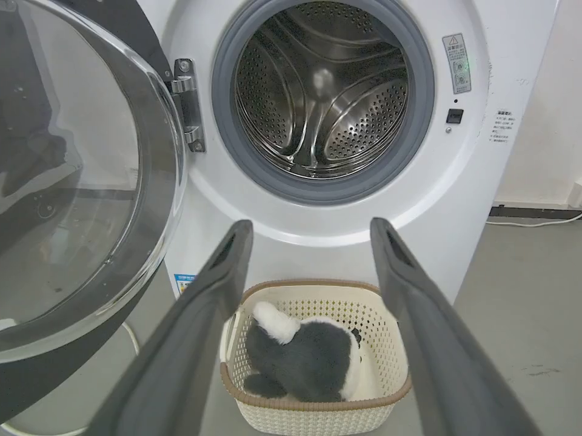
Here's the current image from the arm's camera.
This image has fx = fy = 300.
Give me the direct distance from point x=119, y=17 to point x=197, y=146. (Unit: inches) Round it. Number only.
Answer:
8
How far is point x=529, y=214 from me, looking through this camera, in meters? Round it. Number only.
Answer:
1.02
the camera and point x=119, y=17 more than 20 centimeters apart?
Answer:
Yes.
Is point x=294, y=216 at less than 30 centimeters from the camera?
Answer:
No.
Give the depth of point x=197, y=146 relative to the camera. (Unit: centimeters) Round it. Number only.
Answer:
50
